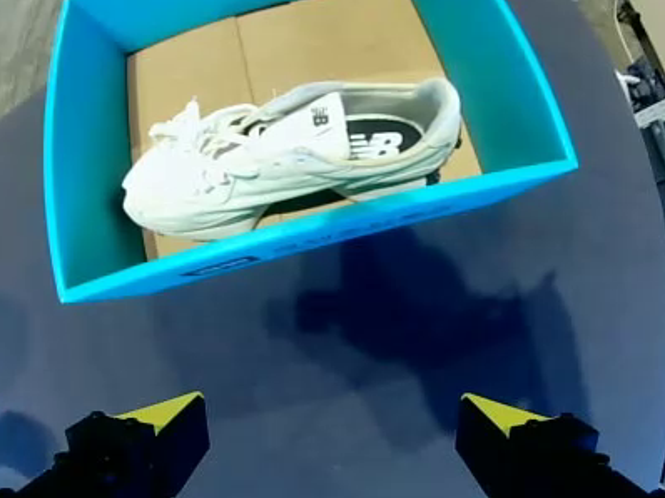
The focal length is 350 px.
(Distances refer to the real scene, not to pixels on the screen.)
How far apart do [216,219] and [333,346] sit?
15.9cm

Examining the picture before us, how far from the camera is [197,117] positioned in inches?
9.11

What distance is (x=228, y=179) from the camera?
238 mm

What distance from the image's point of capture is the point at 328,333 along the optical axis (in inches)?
12.85

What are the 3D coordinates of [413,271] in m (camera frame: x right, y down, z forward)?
(0.078, 0.021, 0.331)

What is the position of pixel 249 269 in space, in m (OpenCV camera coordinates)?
(-0.079, 0.019, 0.329)

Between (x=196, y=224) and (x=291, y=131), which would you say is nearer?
(x=291, y=131)

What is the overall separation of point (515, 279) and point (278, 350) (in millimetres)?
253

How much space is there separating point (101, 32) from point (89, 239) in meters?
0.242

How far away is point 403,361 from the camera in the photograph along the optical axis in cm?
32.6

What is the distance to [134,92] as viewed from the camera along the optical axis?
33.3 centimetres

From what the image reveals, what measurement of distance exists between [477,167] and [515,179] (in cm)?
15.0

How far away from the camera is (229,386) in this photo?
321 mm

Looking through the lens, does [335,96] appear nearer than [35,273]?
Yes

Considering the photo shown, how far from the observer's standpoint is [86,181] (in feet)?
0.781

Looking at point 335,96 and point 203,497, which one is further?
point 203,497

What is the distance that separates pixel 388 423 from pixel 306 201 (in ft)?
0.768

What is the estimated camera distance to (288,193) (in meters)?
0.252

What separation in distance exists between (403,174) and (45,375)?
473mm

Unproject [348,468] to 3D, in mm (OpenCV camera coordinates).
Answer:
(17, 229, 317)

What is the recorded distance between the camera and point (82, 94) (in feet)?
0.790

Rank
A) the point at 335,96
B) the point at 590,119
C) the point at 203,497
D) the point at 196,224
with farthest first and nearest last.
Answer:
the point at 590,119, the point at 203,497, the point at 196,224, the point at 335,96

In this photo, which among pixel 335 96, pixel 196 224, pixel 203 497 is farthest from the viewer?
pixel 203 497
